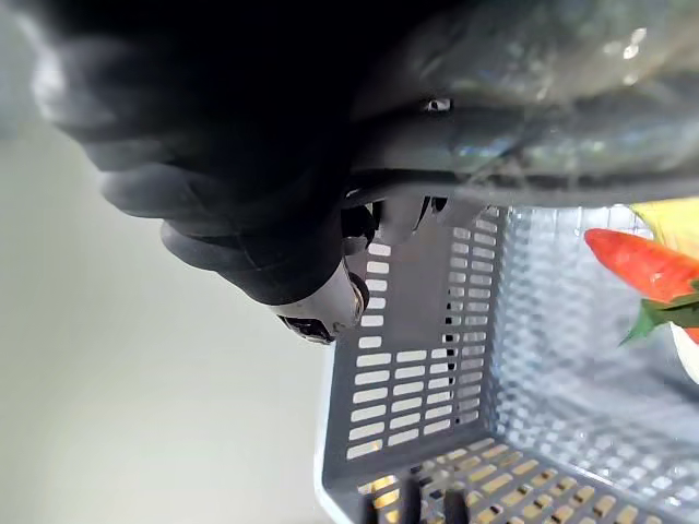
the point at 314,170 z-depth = 6 cm.
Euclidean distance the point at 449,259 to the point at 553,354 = 12 cm.
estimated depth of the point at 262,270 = 8 cm.
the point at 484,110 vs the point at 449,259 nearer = The point at 484,110.
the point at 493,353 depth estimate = 32 cm.
